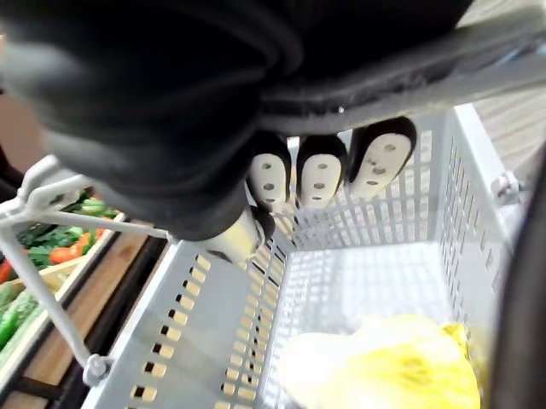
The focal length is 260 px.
Q1. Find the distance between the spot at 437,100 and the camera.
A1. 5.7 cm

Q2. In this picture, how far from the camera is the spot at 126,357?
A2. 17.8 cm

Q3. If I'm looking through this camera, how far away is the spot at 273,226?
A3. 12.4 cm

Q4. From this vantage point, how far off is the spot at 492,380?
A4. 12.5 cm

Q5. How far does the spot at 482,311 sit from the spot at 126,357?
A5. 22.3 cm

Q6. depth from camera for the spot at 482,311
A6. 14.0 cm

Q7. Tell me the distance from the camera to the spot at 95,65.
A7. 4.0 cm

Q8. Depth estimate for the spot at 319,82, please.
A8. 6.0 cm

